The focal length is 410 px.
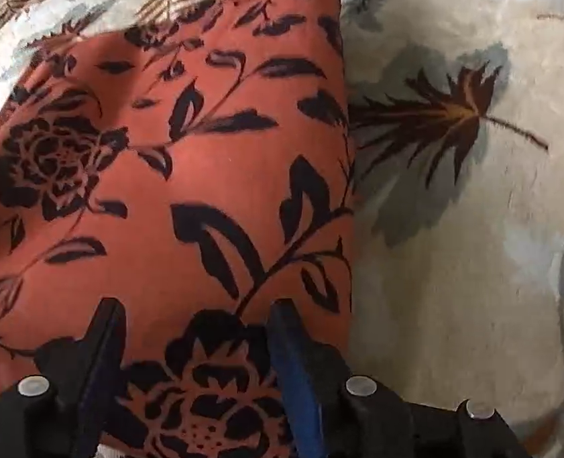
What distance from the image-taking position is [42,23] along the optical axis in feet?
1.36

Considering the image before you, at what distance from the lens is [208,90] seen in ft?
0.63

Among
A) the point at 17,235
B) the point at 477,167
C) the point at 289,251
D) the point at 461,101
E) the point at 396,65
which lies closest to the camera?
the point at 289,251

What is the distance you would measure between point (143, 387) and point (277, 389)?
44 millimetres

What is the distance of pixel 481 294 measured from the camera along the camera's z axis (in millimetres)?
164

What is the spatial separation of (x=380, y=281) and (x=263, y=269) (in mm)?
62

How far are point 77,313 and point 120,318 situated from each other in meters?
0.04

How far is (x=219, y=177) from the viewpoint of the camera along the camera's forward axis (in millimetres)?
160

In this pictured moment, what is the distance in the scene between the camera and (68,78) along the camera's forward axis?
0.22 metres

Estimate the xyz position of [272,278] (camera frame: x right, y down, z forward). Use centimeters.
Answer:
(-0.3, 1.7, 14.0)

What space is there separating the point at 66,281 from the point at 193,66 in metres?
0.13

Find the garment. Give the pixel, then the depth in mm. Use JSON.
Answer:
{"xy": [157, 182], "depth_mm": 168}

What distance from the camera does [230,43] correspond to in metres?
0.21

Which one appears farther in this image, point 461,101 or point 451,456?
point 461,101

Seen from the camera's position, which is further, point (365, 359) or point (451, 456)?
point (365, 359)

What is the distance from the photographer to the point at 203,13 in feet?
0.78

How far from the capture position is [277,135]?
0.540 ft

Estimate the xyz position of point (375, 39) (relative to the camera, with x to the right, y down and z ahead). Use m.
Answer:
(0.070, -0.128, 0.261)
